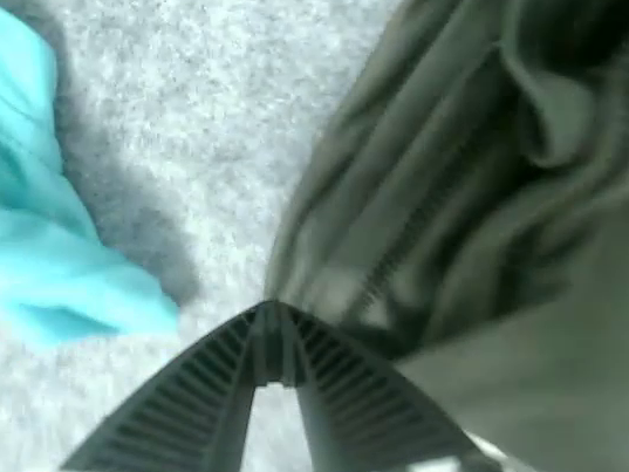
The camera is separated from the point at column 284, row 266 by 6.0 inches.
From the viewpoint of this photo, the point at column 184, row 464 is 3.2 inches away.
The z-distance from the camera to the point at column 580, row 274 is 5.5 inches.
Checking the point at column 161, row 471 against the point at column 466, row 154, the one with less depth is the point at column 161, row 471.
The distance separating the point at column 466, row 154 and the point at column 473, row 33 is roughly 1.2 inches.
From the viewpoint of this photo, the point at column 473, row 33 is 5.1 inches away.
